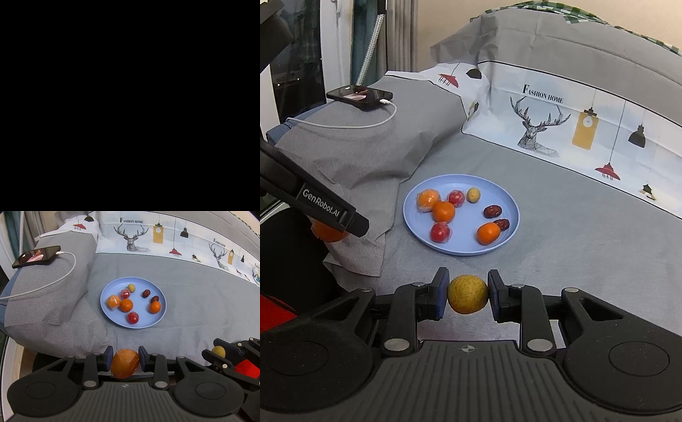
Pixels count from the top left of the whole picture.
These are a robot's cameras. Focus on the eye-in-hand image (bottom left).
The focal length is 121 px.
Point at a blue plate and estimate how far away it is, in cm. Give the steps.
Position in the image: (113, 316)
Endpoints: (100, 302), (166, 302)
Span in the image = 166 − 100 = 66 px
True span ≈ 20.0 cm
Distance = focal length × true span ÷ span in the image = 121 × 20.0 ÷ 66 = 36.7 cm
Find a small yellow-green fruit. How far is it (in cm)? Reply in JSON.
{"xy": [131, 287], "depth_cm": 38.0}
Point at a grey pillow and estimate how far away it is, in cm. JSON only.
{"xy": [49, 295], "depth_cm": 20.6}
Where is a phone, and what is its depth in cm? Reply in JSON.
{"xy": [36, 256], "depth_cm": 22.5}
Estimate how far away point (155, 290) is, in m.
0.388
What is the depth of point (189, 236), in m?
0.530
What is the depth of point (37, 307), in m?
0.184
